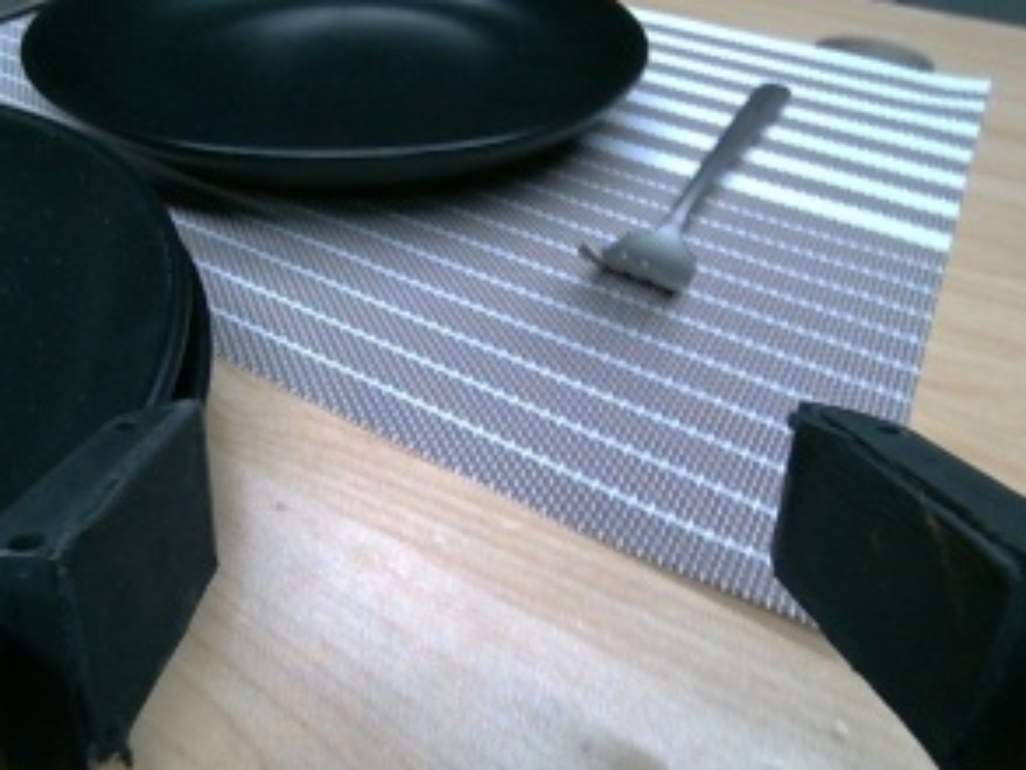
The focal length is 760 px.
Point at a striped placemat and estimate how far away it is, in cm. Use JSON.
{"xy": [600, 393], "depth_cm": 17.6}
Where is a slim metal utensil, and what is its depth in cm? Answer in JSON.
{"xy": [649, 253], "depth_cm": 20.8}
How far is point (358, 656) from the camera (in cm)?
13.0
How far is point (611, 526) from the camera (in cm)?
14.9
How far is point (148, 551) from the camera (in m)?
0.080
